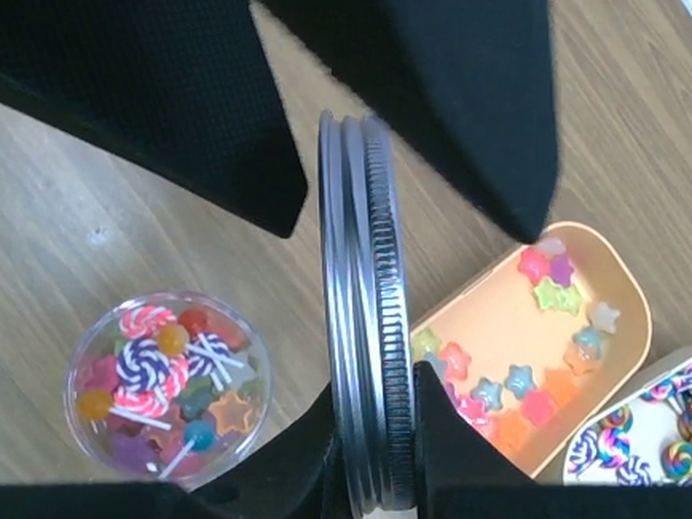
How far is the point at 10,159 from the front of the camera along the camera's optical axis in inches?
12.90

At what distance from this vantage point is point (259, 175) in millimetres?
120

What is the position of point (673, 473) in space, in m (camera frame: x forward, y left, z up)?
(0.381, -0.214, -0.140)

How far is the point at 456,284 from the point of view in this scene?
38.3 centimetres

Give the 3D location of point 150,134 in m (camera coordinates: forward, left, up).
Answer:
(0.106, 0.031, 0.020)

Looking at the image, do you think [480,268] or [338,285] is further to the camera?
[480,268]

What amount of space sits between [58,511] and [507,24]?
0.06 m

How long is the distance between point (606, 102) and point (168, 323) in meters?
0.35

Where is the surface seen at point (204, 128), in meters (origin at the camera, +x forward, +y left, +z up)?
(0.112, 0.024, 0.022)

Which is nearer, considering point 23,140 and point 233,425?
point 233,425

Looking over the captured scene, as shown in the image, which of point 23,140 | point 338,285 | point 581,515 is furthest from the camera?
point 23,140

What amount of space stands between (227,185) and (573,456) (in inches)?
12.55

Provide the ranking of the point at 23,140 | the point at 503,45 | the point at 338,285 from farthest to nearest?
1. the point at 23,140
2. the point at 338,285
3. the point at 503,45

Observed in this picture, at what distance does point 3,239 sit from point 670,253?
1.389 feet

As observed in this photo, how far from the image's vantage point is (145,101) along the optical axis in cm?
10.5

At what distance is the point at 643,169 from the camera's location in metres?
0.46

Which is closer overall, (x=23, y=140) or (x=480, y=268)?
(x=23, y=140)

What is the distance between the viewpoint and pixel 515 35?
6.5cm

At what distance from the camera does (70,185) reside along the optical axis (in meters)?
0.33

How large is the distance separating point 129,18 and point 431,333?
282mm

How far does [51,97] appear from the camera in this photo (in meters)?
0.10

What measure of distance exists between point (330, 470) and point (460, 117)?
0.05 meters

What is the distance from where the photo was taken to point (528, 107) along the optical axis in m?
0.07
